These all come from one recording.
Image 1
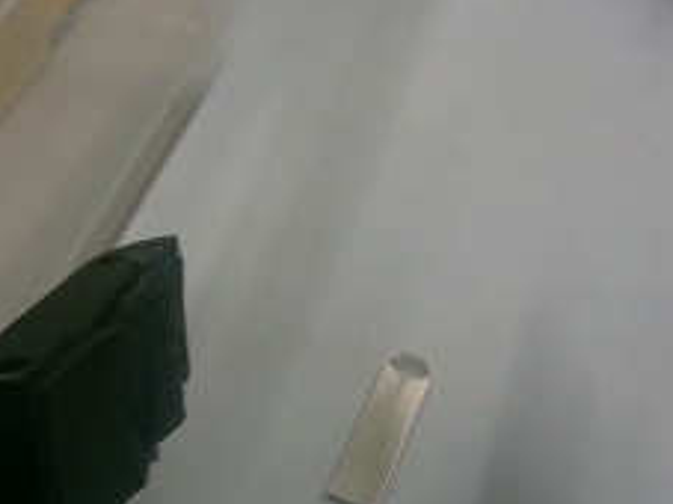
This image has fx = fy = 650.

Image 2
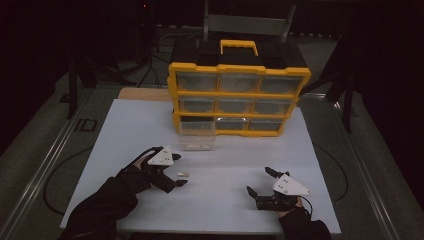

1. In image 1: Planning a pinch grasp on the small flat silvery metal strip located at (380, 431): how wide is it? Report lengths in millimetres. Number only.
13
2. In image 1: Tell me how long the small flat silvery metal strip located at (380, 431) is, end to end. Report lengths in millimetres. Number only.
38
